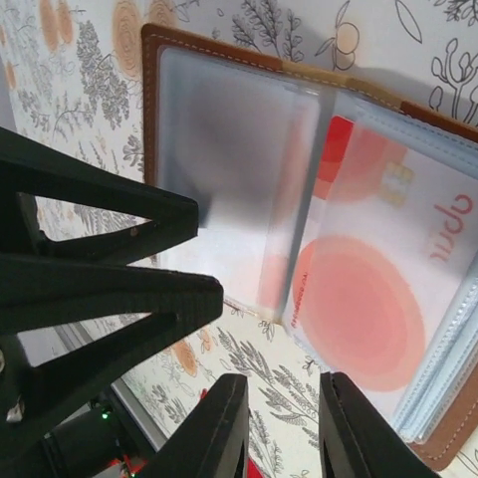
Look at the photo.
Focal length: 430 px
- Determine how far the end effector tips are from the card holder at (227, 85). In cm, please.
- I'd put it at 10.2 centimetres.
